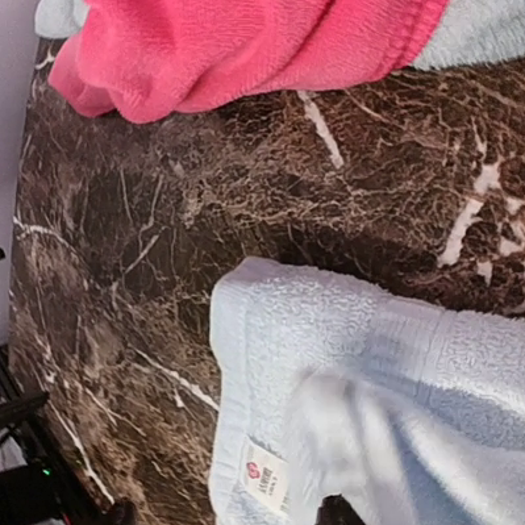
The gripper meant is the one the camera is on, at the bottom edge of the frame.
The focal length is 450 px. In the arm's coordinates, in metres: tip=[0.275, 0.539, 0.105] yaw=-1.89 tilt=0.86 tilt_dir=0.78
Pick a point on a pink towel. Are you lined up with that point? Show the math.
Pink towel: pixel (167, 42)
Going straight down, the gripper lands at: (356, 444)
Error right in the image ≈ -0.045 m
Error up in the image ≈ 0.125 m
Image right, in the arm's axes = (cos(yaw), sin(yaw)) = (cos(-1.89), sin(-1.89)) = (-0.314, -0.949)
Image up, in the arm's axes = (-sin(yaw), cos(yaw)) = (0.949, -0.314)
Move = error right × image right + error up × image up = -0.045 × (-0.314, -0.949) + 0.125 × (0.949, -0.314) = (0.133, 0.003) m
Target = tip + move = (0.275, 0.539) + (0.133, 0.003) = (0.408, 0.542) m
Length of the move = √(0.133² + 0.003²) = 0.133 m
Lined up (within 0.02 m)? 0.133 ≥ 0.02, so no
